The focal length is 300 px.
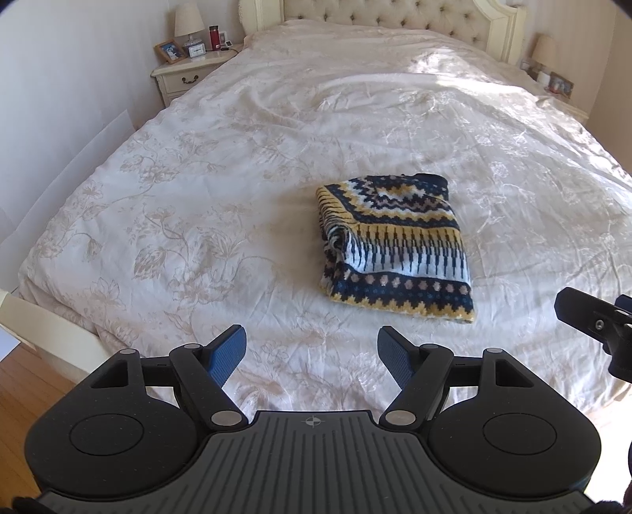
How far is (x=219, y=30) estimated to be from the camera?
1.430 metres

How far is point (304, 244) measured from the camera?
1.380ft

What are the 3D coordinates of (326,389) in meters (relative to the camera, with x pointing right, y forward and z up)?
(0.016, 0.321, -0.146)

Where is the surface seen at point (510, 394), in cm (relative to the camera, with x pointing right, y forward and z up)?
(5.4, 6.1, -3.6)

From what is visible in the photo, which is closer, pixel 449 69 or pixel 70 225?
pixel 70 225

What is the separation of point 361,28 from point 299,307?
5.282ft

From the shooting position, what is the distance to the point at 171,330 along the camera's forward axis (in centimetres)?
34.6

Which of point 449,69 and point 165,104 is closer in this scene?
point 449,69

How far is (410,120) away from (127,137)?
4.994ft

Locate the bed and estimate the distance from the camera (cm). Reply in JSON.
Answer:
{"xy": [198, 198], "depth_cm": 47.6}

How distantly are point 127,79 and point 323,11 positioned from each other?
123.2cm

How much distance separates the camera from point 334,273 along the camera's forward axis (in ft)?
1.153

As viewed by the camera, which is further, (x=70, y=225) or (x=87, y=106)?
(x=87, y=106)

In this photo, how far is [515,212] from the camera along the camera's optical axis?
1.510 ft

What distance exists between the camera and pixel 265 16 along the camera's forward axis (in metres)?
1.343

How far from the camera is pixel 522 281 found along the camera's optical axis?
14.52 inches

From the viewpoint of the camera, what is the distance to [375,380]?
0.324 metres

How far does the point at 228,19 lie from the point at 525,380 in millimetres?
2191
